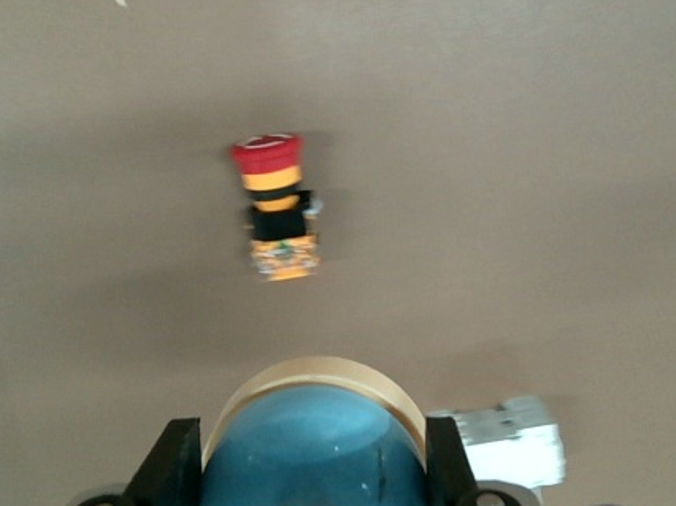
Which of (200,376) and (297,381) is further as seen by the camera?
(200,376)

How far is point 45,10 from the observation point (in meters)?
0.325

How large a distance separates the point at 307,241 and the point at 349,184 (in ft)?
0.148

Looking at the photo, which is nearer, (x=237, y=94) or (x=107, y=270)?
(x=237, y=94)

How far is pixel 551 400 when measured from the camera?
1.330 feet

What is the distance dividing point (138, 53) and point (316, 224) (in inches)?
5.42

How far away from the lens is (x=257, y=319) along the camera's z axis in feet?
1.257

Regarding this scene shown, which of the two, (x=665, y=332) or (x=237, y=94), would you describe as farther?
(x=665, y=332)

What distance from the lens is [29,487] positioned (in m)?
0.417

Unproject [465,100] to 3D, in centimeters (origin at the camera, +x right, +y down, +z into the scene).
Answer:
(7.3, -8.7, 34.4)

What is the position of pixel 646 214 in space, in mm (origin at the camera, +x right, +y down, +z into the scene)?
(188, -23, 367)

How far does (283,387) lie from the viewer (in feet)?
0.530

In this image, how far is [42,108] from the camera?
0.341 metres

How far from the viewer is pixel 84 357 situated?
0.389 metres

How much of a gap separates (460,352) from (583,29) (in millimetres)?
206

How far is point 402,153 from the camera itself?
35.3 centimetres

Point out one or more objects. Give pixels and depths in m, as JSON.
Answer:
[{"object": "light blue dome bell", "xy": [311, 479], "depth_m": 0.143}]

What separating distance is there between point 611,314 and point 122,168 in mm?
311
